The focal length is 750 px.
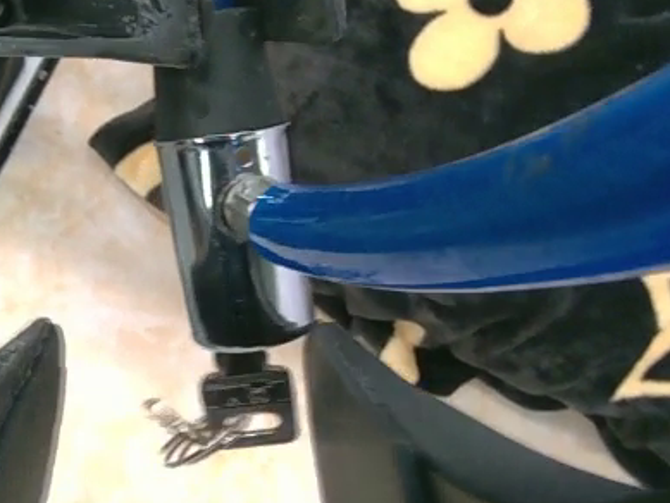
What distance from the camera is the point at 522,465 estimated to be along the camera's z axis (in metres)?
0.084

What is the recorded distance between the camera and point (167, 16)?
10.8 centimetres

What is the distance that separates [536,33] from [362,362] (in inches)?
13.27

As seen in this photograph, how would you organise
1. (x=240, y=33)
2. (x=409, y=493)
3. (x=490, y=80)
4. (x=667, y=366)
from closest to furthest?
1. (x=409, y=493)
2. (x=240, y=33)
3. (x=490, y=80)
4. (x=667, y=366)

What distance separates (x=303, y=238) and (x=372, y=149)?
0.320 meters

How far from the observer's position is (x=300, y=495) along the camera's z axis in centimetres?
51.1

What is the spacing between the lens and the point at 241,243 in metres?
0.128

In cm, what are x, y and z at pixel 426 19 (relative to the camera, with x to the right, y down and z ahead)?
(4.8, -12.6, 41.6)

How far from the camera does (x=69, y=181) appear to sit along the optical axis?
0.494 meters

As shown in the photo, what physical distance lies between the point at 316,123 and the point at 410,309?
0.146 metres

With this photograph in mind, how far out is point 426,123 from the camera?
415 mm

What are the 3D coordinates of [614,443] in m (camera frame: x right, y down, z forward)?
(0.212, 0.149, 0.623)

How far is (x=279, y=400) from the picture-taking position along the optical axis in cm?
14.4

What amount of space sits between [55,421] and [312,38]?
0.283 ft

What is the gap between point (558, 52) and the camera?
0.412m

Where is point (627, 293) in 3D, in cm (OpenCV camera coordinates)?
(16.4, 2.4, 45.8)

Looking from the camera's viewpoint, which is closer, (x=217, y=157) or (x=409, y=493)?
(x=409, y=493)

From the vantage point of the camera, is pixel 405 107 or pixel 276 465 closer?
pixel 405 107

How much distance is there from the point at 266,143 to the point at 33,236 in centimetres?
39.5

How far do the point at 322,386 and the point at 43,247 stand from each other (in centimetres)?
39.3

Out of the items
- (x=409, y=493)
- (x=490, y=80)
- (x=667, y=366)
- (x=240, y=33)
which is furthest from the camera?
(x=667, y=366)

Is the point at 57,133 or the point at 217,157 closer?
the point at 217,157

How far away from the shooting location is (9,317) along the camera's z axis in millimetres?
455
